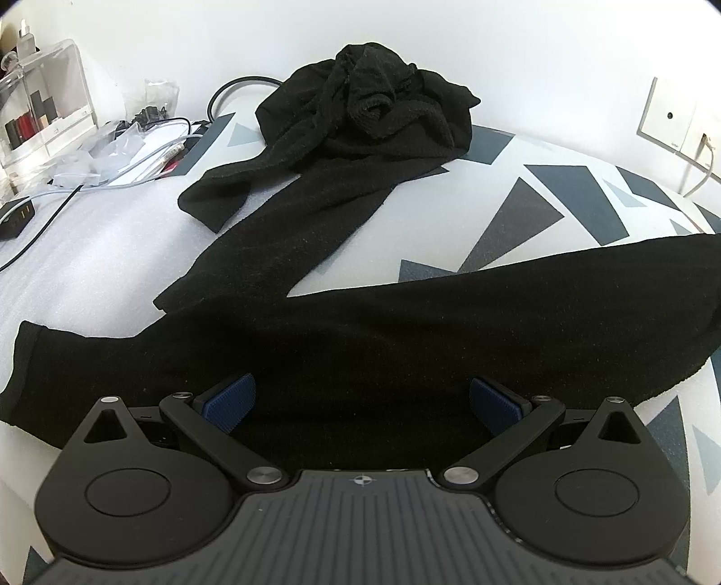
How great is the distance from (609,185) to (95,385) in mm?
504

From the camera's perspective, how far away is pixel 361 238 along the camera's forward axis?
8.81 inches

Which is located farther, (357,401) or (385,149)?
(385,149)

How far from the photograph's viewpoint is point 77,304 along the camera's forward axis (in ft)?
0.612

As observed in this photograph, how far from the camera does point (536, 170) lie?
11.78 inches

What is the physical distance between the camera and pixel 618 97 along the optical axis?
0.920 ft

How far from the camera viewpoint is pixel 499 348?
0.166m

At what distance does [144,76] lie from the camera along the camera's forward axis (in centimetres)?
37.5

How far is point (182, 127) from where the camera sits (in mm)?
387

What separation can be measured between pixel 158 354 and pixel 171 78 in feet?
1.557

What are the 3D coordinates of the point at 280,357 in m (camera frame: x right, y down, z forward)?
(-0.039, 0.030, 0.157)

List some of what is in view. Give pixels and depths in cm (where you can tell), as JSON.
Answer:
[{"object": "table", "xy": [563, 212], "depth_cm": 25.6}, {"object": "clear plastic organiser", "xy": [45, 99]}, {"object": "garment", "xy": [406, 324], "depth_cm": 17.3}, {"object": "small black charger", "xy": [16, 218]}]

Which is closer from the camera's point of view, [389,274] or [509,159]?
[389,274]

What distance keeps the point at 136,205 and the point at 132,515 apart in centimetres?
32.0

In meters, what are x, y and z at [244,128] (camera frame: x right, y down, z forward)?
(-0.144, -0.206, 0.359)

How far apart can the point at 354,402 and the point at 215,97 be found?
0.464 metres

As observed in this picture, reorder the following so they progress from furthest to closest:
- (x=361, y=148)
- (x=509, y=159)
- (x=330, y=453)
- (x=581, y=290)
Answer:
(x=509, y=159), (x=361, y=148), (x=581, y=290), (x=330, y=453)

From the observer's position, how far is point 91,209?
270 millimetres
